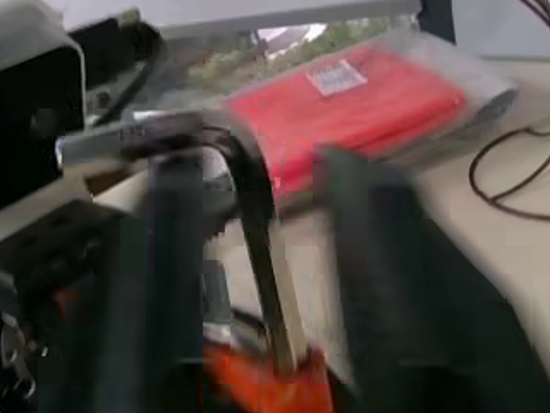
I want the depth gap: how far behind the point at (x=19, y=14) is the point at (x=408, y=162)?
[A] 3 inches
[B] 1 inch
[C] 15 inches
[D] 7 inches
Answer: [C]
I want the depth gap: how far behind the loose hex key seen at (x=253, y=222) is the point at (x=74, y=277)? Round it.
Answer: 2 inches
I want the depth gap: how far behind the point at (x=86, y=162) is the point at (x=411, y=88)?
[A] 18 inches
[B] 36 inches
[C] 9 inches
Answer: [A]
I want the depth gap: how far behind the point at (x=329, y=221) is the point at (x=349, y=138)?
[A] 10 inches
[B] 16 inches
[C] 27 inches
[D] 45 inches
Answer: [B]
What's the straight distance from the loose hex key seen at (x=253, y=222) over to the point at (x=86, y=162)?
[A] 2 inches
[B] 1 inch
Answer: [B]
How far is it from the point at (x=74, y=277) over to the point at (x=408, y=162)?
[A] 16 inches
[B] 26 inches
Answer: [A]
